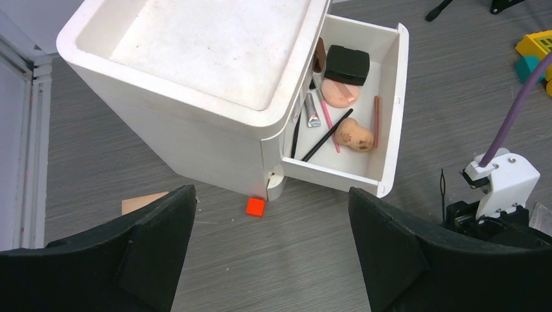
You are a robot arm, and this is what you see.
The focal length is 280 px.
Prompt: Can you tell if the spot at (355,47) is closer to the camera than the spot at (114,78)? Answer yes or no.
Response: no

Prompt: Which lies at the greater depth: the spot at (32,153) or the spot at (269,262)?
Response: the spot at (32,153)

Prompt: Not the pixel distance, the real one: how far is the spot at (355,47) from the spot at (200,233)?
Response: roughly 381 millimeters

